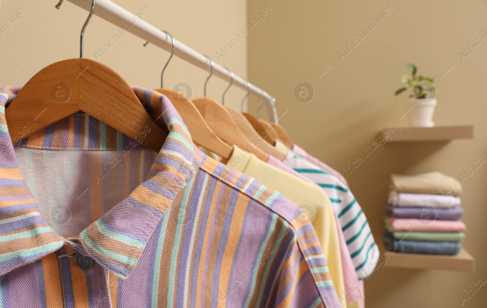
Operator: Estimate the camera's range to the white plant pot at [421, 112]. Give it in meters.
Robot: Estimated at 1.383 m.
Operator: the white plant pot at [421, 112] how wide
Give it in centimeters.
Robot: Probably around 8.1 cm.
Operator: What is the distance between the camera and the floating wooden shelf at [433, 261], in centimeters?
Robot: 131.1 cm or so.
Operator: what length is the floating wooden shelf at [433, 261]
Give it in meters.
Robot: About 0.259 m.
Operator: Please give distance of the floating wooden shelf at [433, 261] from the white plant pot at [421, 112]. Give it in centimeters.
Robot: Approximately 44.4 cm.
